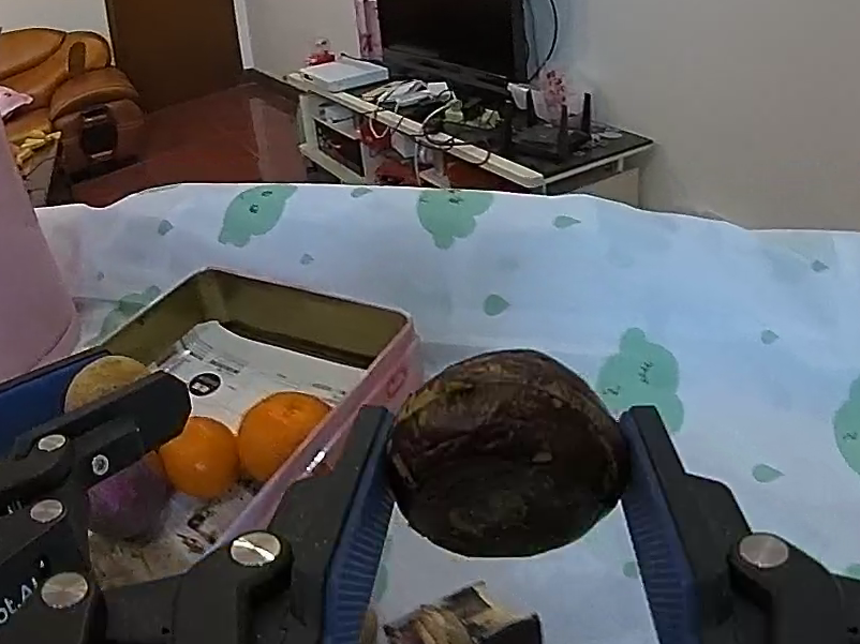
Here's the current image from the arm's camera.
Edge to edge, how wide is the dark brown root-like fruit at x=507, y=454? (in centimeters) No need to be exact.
about 4 centimetres
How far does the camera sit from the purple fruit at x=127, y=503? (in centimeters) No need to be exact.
about 22 centimetres
